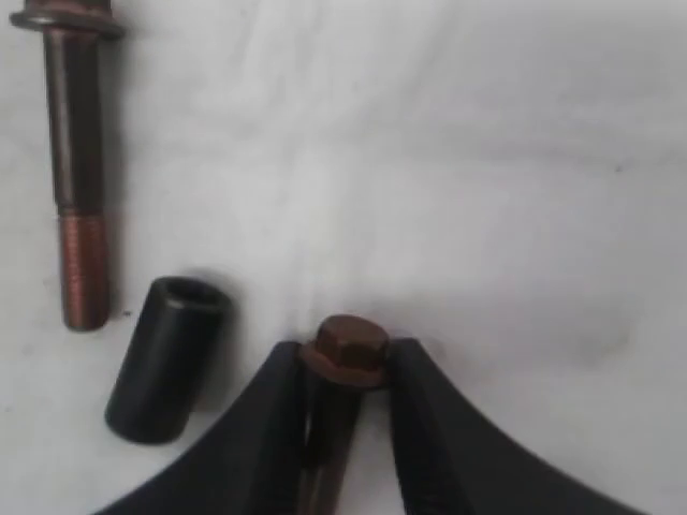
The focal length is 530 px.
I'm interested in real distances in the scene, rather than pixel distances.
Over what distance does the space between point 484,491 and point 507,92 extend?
0.08 meters

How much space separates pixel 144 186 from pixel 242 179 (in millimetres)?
22

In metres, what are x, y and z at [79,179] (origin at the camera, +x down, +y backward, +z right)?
(-0.011, -0.111, -0.055)

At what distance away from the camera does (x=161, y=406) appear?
0.11 meters

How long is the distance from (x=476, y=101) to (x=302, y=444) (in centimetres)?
8.1

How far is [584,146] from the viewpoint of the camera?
0.12 m

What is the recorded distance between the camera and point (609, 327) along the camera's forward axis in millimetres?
123

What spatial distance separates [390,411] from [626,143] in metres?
0.08

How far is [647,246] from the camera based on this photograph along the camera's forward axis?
0.394ft

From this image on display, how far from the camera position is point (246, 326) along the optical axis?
0.12 m

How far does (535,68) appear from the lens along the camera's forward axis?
0.373 ft

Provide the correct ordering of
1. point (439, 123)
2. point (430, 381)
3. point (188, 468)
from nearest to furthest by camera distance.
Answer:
1. point (188, 468)
2. point (430, 381)
3. point (439, 123)

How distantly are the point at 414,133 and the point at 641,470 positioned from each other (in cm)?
9.9

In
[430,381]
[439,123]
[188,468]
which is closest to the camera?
[188,468]

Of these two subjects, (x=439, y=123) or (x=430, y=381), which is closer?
(x=430, y=381)

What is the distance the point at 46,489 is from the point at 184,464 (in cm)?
8.6

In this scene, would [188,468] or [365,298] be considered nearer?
[188,468]

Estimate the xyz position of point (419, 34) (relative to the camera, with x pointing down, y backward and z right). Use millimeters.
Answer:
(-42, -113, 16)

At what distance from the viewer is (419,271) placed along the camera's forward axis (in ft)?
0.40

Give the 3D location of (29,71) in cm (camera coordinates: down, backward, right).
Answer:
(-3.5, -11.5, -6.8)

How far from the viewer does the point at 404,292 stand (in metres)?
0.12

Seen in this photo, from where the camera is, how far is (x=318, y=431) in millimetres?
112

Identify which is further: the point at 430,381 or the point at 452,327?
the point at 452,327
